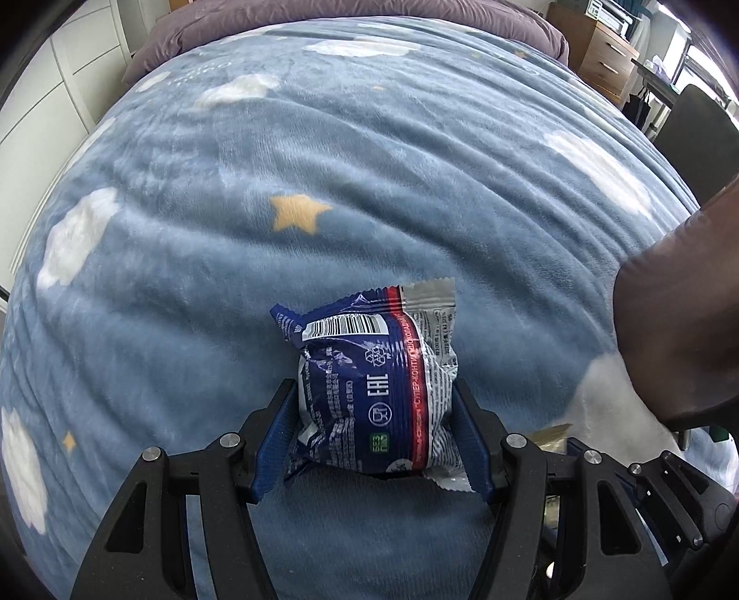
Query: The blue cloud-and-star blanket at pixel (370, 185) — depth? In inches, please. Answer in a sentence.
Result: It's roughly 6.1 inches from the lens.
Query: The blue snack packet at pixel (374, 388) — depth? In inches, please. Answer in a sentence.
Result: It's roughly 3.4 inches from the lens.
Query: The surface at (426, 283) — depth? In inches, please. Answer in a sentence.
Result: It's roughly 4.1 inches from the lens.
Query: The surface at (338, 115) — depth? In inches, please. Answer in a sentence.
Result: It's roughly 7.6 inches from the lens.
